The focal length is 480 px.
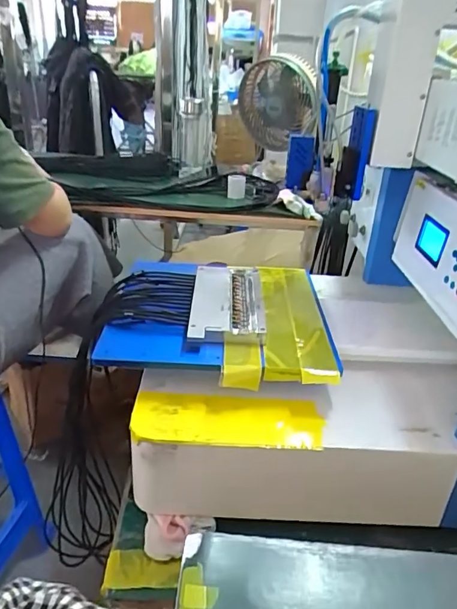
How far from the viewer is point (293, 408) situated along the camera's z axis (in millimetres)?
565

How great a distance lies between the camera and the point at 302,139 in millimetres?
719

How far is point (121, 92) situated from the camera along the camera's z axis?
147.7 cm

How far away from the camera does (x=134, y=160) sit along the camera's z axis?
4.219 feet

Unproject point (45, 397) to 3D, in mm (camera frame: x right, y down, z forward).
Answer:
(-486, 247, 1267)

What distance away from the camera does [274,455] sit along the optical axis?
1.671 ft

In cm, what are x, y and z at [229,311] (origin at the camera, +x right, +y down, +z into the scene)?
(0.2, 1.0, 64.2)

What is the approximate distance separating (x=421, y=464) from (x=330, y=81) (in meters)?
0.573

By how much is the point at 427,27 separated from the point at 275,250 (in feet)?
3.628

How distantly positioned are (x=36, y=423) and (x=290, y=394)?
3.166 ft

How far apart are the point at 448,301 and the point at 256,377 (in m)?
0.254

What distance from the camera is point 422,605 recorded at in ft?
1.036

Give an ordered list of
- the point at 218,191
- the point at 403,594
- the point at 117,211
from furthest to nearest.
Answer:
the point at 218,191 → the point at 117,211 → the point at 403,594

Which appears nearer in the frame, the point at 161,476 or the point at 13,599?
the point at 13,599

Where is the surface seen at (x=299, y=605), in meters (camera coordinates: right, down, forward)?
(0.047, 0.198, 0.313)

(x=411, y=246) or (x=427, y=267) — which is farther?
(x=411, y=246)

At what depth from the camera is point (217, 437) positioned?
514mm

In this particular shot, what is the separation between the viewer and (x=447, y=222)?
62.1 cm

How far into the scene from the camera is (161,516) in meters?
0.559

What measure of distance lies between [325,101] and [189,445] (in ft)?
1.768

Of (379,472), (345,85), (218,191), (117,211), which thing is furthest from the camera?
(345,85)

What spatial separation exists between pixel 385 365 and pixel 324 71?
1.485ft

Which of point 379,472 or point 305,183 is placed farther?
point 305,183
